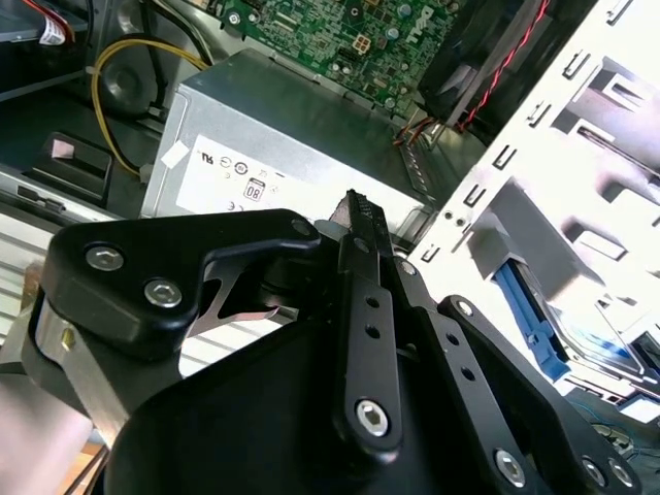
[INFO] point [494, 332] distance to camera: 11 centimetres
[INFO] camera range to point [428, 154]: 29 centimetres
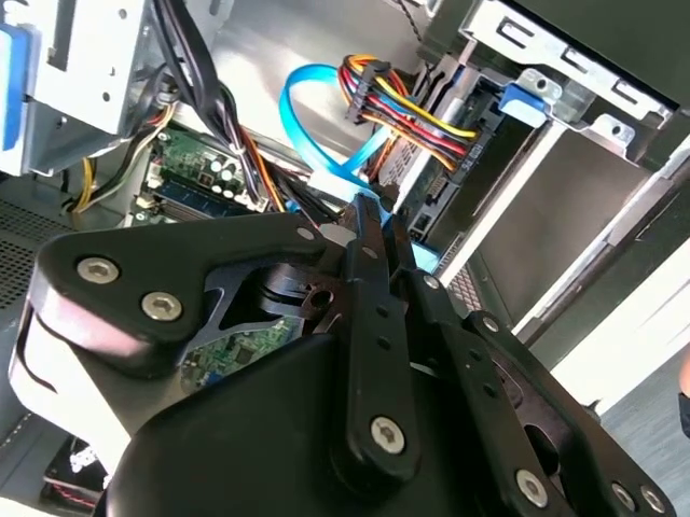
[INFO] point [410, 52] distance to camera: 29 centimetres
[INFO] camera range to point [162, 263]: 8 centimetres
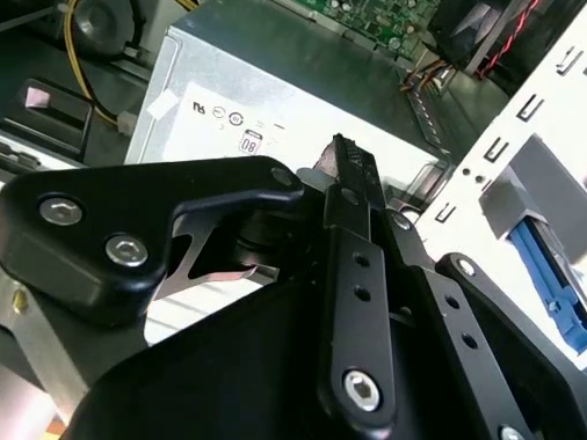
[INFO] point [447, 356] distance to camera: 8 centimetres
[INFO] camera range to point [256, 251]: 11 centimetres
